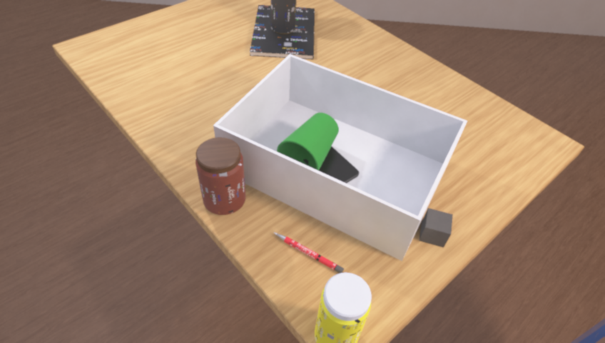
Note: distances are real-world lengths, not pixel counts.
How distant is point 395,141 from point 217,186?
40.0 cm

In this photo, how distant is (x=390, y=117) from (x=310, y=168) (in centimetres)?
26.3

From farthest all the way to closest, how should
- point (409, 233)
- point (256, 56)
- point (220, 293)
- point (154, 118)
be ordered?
point (220, 293) > point (256, 56) > point (154, 118) > point (409, 233)

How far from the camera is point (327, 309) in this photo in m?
0.542

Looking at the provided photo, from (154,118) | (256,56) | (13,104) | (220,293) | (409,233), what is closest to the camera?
(409,233)

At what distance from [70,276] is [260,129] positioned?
1.221 m

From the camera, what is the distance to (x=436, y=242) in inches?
29.61

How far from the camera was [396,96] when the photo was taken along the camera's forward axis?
32.98 inches

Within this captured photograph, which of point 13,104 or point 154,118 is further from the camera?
point 13,104

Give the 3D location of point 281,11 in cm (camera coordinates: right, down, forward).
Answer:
(-5.4, -40.7, 110.5)

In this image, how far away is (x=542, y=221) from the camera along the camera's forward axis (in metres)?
1.980

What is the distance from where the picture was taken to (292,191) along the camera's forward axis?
0.764 meters

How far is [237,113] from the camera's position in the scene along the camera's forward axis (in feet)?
2.639

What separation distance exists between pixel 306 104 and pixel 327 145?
187 millimetres

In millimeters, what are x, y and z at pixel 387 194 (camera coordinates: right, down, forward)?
(162, 43, 826)

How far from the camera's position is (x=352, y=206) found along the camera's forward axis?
70.5 cm

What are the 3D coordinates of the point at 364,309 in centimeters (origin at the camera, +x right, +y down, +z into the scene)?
(7.6, 16.7, 52.8)

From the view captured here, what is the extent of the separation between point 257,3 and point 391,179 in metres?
0.738

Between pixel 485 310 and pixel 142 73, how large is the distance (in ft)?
4.866

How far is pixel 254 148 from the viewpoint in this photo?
2.425 feet

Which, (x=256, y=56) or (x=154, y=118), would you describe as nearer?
(x=154, y=118)

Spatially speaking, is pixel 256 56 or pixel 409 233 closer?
pixel 409 233

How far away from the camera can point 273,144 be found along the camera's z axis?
89.7 cm
